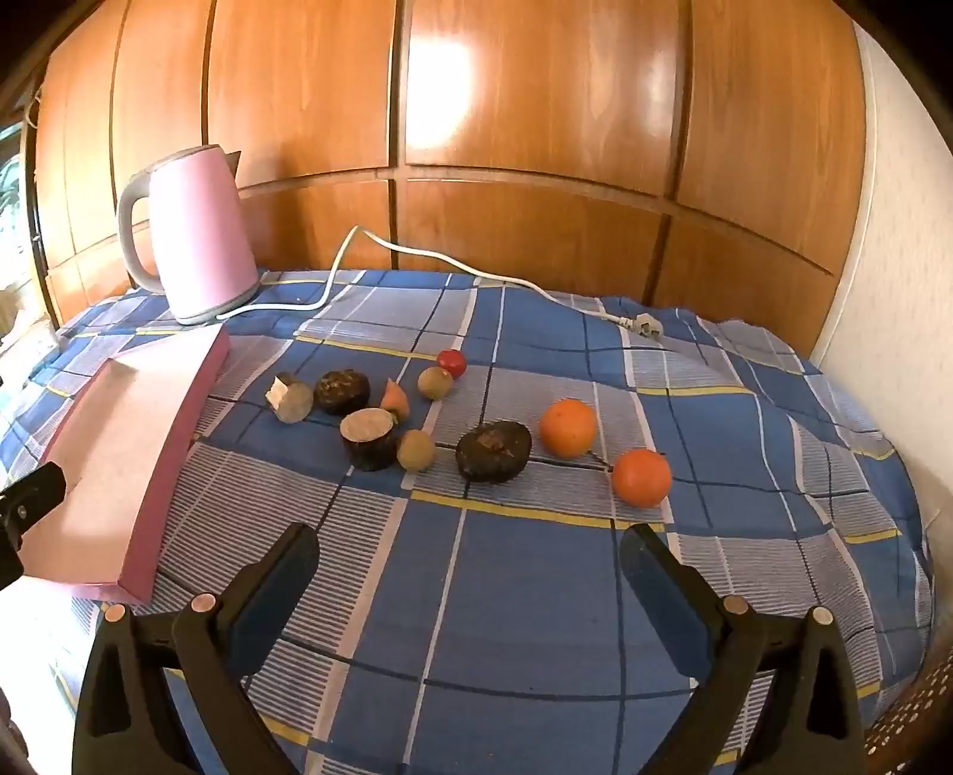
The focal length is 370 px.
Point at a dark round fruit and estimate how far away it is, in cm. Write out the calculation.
Position in the image: (494, 450)
Endpoints: (455, 451), (530, 451)
Apparent span = 530 - 455 = 75 px
Actual span ≈ 4.6 cm
Depth = focal length · actual span / apparent span = 370 · 4.6 / 75 = 22.7 cm
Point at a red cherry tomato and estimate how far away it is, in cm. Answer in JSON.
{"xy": [451, 362], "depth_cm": 30.7}
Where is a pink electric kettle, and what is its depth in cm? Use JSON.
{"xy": [200, 240], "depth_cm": 33.2}
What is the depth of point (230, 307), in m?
0.403
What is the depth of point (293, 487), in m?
0.213
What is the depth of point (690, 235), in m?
0.408
